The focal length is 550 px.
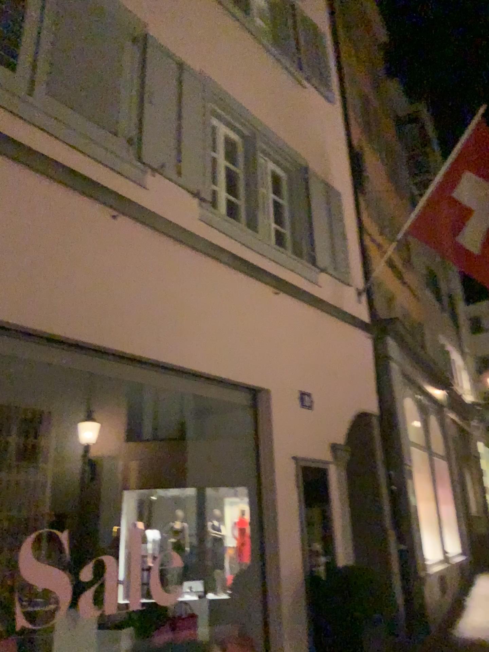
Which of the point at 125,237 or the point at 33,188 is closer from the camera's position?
the point at 33,188

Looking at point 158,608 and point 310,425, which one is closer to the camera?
point 158,608

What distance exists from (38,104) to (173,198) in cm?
117

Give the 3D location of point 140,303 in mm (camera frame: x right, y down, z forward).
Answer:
(-702, -109, 3703)

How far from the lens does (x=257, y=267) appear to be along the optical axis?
4895 millimetres

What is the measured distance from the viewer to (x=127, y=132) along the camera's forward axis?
4020 mm

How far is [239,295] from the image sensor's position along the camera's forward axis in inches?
181

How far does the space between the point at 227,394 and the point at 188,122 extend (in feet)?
7.62

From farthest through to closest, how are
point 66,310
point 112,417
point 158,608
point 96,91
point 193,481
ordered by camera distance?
1. point 193,481
2. point 112,417
3. point 96,91
4. point 158,608
5. point 66,310

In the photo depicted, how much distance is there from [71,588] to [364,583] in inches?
85.4

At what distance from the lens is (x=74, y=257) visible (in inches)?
132

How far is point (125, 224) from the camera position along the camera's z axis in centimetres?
377

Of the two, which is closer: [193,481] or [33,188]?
[33,188]

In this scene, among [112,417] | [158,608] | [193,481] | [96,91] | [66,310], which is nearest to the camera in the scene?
[66,310]

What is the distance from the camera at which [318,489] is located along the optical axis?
178 inches

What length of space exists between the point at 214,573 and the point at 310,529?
88 cm

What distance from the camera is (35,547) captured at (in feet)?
12.1

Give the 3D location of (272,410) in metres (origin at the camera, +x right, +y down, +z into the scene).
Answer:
(0.24, 0.77, 4.59)

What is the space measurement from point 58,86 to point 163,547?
11.3ft

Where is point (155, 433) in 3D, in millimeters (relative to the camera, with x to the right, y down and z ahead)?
(-767, 991, 4746)

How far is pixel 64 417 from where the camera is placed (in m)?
4.37

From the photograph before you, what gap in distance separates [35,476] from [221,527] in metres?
1.55

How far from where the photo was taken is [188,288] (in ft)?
13.5
